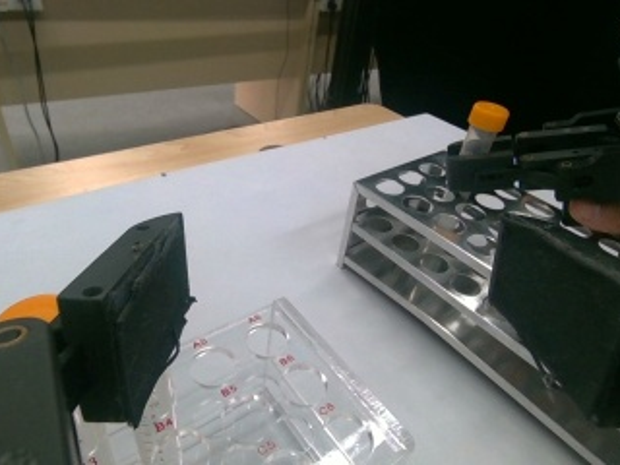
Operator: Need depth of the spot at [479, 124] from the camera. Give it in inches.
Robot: about 9.9 in
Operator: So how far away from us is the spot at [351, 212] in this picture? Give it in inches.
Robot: about 11.3 in
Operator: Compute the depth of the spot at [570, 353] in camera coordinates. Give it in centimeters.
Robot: about 8.1 cm
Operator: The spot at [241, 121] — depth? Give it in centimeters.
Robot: about 217.0 cm
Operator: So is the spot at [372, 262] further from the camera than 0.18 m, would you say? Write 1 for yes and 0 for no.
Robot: 1
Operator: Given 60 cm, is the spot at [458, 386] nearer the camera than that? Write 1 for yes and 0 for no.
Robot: 1
